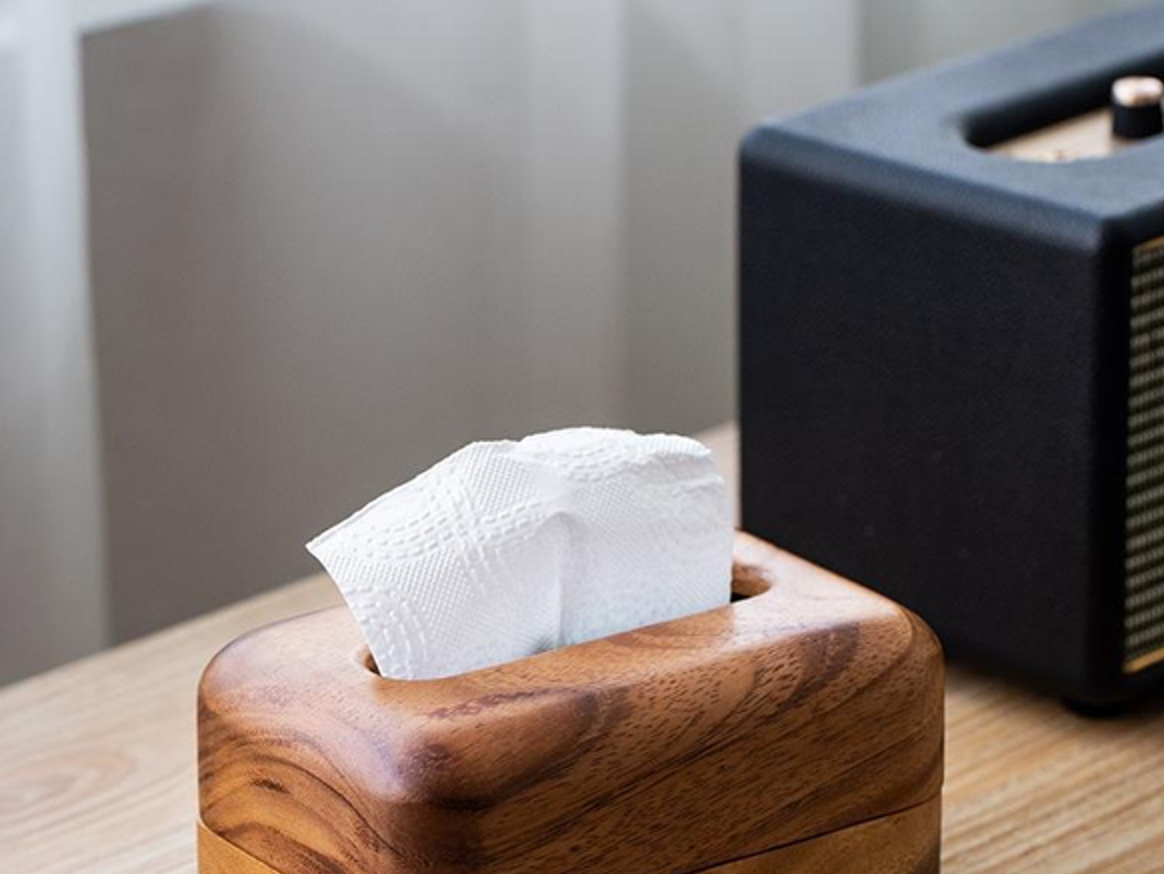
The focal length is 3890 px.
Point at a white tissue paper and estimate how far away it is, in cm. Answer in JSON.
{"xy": [535, 549], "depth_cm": 99.1}
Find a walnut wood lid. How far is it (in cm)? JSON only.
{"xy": [571, 751], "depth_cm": 96.1}
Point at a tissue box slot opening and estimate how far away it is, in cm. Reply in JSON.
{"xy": [741, 591], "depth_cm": 104.7}
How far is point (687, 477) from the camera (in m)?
1.01
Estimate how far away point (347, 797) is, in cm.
96.5
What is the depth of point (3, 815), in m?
1.14
